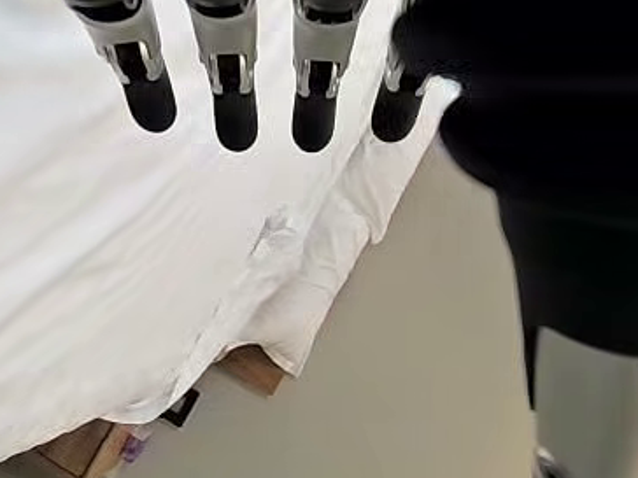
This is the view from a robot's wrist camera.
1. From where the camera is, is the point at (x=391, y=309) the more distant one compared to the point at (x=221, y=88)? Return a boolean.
true
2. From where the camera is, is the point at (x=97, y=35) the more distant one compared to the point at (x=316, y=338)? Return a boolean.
false
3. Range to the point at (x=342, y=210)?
approx. 157cm
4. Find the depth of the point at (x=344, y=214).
approx. 157cm
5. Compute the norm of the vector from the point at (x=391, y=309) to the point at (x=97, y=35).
approx. 152cm
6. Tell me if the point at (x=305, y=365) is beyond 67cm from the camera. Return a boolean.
true
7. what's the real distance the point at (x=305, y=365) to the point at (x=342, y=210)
approx. 47cm
